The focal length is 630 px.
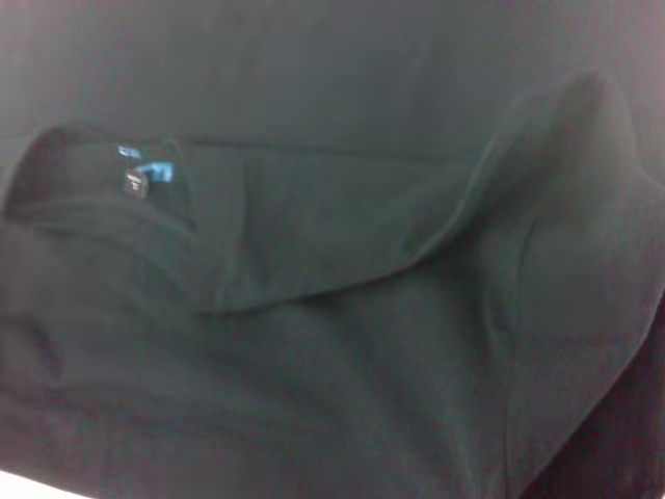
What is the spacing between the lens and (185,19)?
1.326 ft

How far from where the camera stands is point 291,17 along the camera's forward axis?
14.29 inches

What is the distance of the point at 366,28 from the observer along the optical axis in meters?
0.34

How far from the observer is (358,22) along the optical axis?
1.114 ft

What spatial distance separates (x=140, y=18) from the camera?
424 millimetres

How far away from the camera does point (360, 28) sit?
33.8 centimetres

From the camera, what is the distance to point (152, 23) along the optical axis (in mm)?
417

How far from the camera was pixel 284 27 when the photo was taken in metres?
0.36
